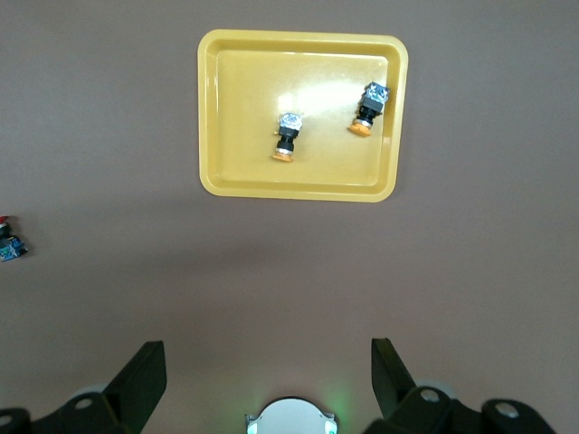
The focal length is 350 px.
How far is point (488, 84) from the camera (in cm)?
57.1
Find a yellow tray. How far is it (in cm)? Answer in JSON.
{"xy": [258, 76], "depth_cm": 58.0}
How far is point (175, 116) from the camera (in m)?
0.598
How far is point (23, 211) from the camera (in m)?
0.643
